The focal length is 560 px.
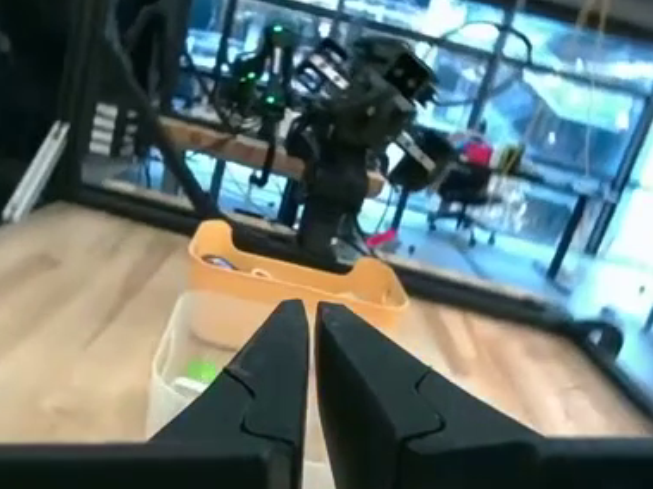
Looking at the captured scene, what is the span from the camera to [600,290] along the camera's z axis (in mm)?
4137

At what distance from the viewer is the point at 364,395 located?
0.07 meters

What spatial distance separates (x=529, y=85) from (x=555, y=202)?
2.828ft

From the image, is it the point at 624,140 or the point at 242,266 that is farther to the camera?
the point at 624,140

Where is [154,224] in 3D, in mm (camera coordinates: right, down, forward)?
(-242, -28, 764)

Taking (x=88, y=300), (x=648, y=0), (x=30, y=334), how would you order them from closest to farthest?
(x=30, y=334) → (x=88, y=300) → (x=648, y=0)

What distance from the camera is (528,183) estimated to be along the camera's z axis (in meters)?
4.20

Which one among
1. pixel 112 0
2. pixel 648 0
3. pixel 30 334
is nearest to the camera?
pixel 30 334

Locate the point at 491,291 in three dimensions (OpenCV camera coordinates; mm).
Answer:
(243, 70, 862)

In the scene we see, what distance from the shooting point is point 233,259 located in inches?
24.60

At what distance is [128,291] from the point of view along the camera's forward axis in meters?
0.55

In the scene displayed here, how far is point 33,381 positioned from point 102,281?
0.19 m

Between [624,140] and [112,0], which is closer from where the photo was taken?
[112,0]

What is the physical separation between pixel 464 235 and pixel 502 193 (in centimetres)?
40.2

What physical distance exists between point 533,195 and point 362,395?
14.498 ft

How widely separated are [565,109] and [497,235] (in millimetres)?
990

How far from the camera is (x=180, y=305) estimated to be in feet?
1.55

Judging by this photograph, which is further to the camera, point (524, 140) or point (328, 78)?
point (524, 140)

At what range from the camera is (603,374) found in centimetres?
71.1

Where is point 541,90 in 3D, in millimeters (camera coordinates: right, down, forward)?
(1478, -1070, 4025)

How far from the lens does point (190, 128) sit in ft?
5.75

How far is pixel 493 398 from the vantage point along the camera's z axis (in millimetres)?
564

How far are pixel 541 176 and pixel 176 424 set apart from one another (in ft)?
14.53
